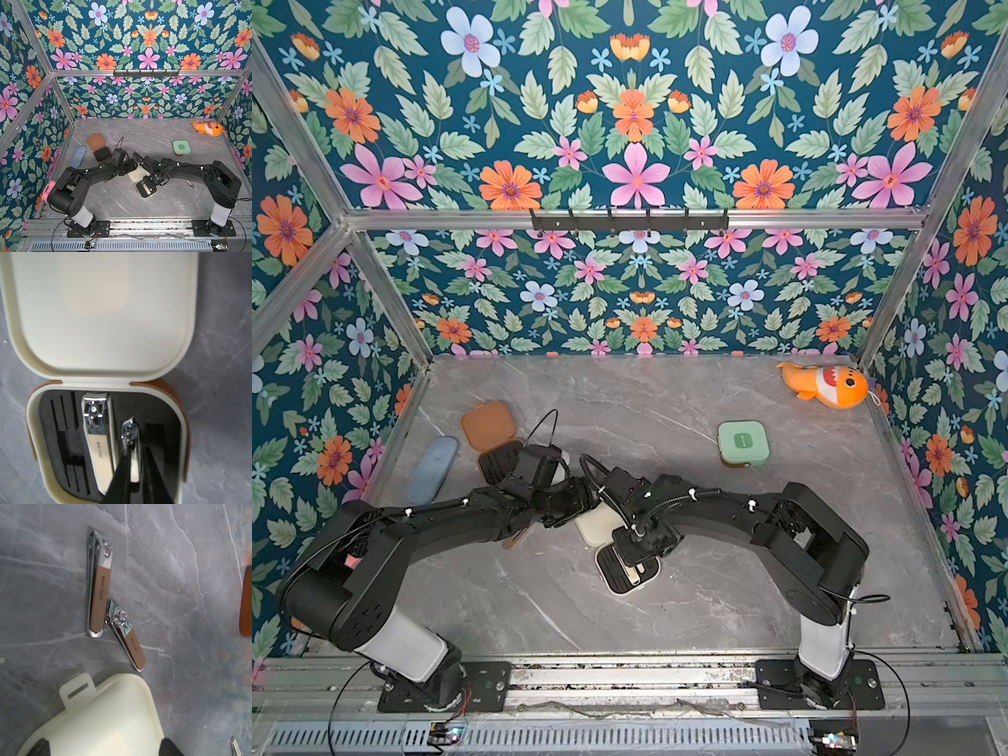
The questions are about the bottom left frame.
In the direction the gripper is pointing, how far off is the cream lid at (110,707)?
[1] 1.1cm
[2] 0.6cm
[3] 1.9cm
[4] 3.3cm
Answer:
[4] 3.3cm
